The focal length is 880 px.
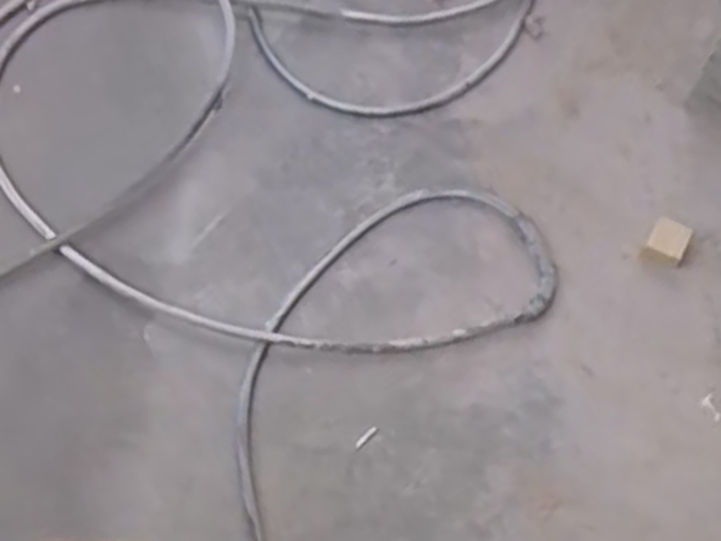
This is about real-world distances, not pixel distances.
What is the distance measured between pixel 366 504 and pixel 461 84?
32.8 centimetres

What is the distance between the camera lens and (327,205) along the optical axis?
65.5 cm

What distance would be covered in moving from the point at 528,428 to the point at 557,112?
24.5 centimetres

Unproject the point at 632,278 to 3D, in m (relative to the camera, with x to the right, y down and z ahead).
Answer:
(0.196, 0.006, 0.624)

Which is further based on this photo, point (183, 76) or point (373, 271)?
point (183, 76)

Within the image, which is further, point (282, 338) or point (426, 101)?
point (426, 101)

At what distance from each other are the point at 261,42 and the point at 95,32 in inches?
5.58

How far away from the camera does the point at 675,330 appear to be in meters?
0.612

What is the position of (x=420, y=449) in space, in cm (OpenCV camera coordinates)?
(4.1, 12.1, 59.1)

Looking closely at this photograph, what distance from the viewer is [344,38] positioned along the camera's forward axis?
2.268 feet

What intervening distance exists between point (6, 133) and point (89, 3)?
12.6 cm

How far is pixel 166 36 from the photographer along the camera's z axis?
0.696 m

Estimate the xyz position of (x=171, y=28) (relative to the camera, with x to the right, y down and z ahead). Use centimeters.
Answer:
(-14.9, -19.2, 70.0)

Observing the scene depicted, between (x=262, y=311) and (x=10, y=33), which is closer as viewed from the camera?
(x=262, y=311)

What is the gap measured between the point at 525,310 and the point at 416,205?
11.3cm

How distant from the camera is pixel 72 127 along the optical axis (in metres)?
0.702

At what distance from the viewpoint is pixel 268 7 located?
0.709 metres

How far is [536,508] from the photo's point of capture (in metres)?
0.576

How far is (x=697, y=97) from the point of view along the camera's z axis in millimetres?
651

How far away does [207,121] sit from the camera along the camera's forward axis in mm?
668

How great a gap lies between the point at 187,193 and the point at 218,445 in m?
0.188
